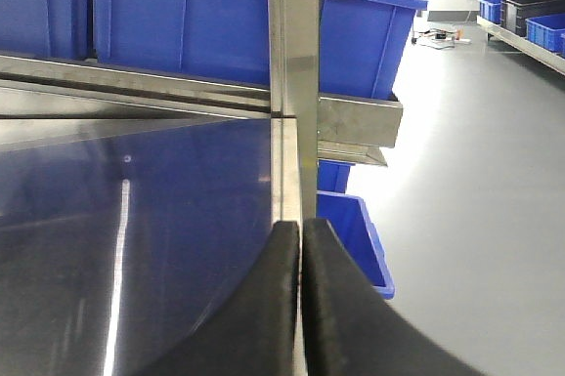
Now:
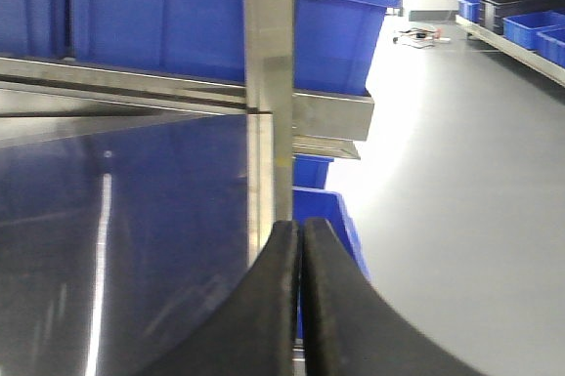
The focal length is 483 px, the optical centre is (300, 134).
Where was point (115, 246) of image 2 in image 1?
[138, 254]
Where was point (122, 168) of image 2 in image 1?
[145, 173]
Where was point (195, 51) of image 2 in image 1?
[217, 52]
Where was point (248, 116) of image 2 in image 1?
[272, 121]
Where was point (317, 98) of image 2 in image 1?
[342, 102]
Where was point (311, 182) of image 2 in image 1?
[331, 185]
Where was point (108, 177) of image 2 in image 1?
[126, 183]
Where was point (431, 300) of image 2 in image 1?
[452, 307]
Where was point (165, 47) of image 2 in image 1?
[187, 48]
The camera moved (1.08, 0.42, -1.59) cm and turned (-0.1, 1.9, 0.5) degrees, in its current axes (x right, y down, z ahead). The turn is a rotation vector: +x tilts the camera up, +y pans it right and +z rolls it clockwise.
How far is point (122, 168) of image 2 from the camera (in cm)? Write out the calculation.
Same point in image 1: (145, 173)
Lens distortion: small
Without the rotation = (145, 173) rotated by (0.1, -1.9, -0.5) degrees = (128, 174)
Parallax in x = 128 − 122 = 6 px, too small to triangulate
Depth by eye ≈ 50.9 cm
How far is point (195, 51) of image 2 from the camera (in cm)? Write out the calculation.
Same point in image 1: (217, 52)
Lens distortion: small
Without the rotation = (217, 52) rotated by (0.1, -1.9, -0.5) degrees = (200, 51)
Parallax in x = 200 − 195 = 5 px, too small to triangulate
Depth by eye ≈ 72.7 cm
